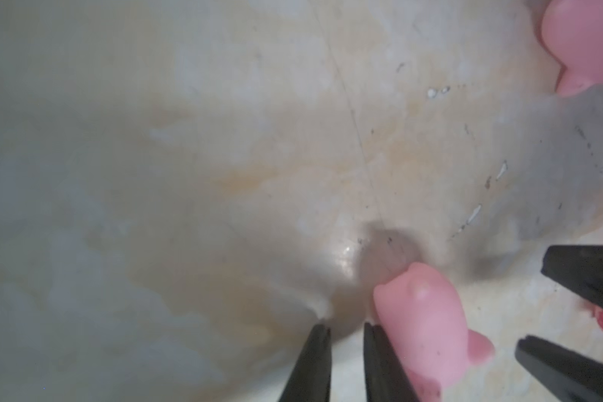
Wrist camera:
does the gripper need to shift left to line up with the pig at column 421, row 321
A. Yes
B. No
B. No
